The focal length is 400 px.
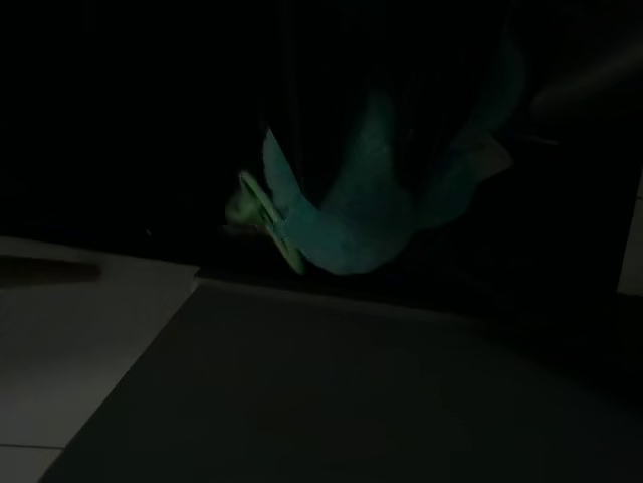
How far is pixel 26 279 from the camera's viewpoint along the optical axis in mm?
488

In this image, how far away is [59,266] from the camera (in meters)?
0.556
